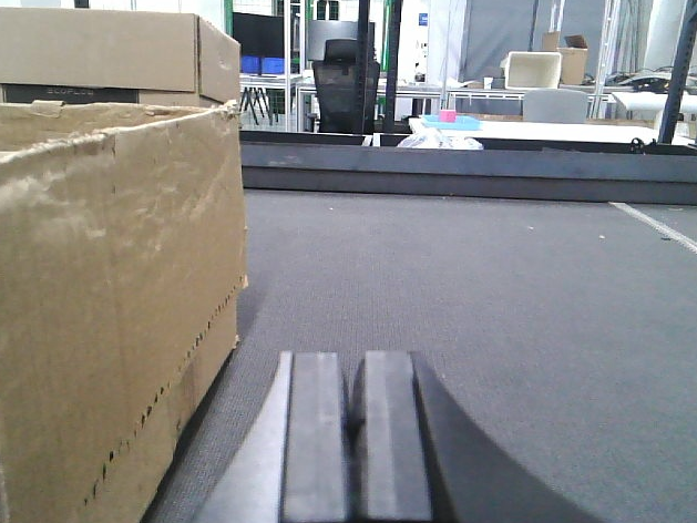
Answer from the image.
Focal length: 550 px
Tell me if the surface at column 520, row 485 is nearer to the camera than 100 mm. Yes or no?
Yes
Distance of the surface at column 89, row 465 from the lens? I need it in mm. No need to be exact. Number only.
230
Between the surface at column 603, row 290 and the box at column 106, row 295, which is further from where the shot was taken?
surface at column 603, row 290
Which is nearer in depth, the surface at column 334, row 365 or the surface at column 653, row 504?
surface at column 334, row 365
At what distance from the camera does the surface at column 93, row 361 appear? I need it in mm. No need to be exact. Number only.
213
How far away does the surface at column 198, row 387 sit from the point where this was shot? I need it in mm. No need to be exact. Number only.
310
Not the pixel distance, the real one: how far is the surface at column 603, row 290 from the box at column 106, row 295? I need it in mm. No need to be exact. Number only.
531
